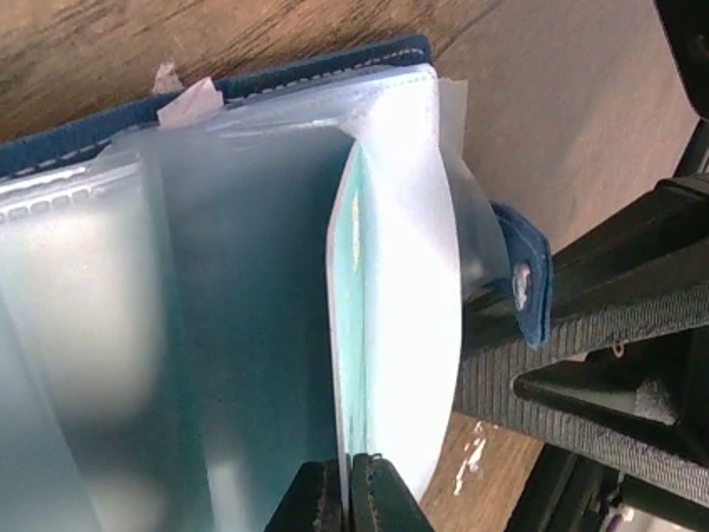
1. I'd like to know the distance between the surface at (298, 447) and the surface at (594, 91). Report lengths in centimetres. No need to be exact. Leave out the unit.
19
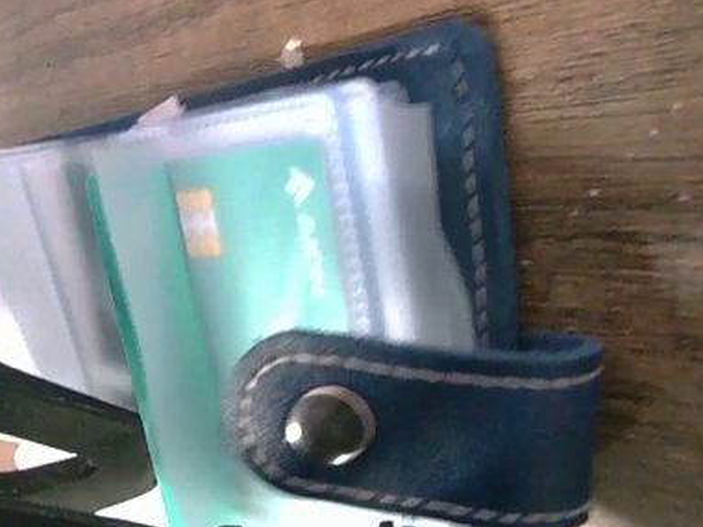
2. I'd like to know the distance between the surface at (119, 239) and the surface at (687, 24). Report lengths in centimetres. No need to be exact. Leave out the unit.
9
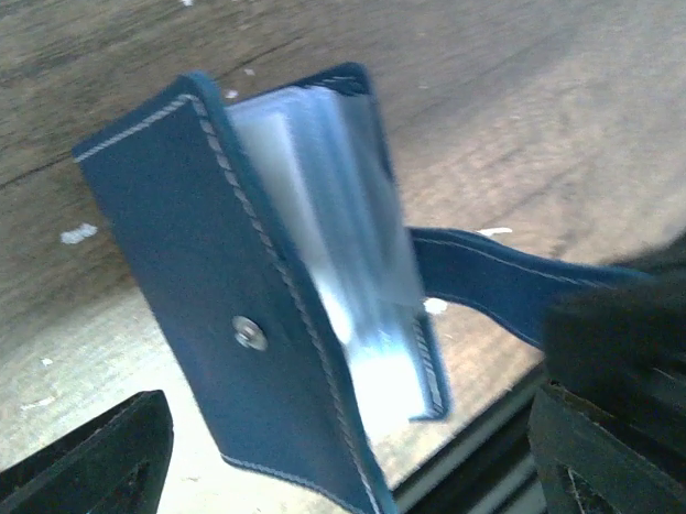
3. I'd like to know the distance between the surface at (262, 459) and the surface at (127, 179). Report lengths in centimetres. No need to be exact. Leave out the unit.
8
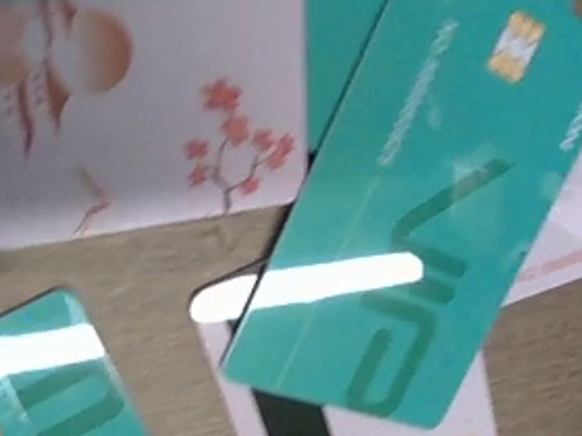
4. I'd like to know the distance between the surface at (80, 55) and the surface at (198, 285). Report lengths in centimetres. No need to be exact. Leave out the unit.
4
